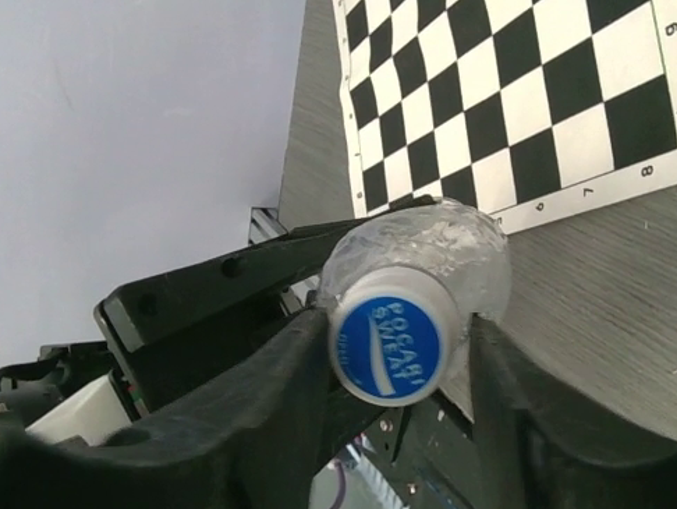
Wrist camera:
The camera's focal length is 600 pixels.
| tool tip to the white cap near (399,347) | 0.013 m |
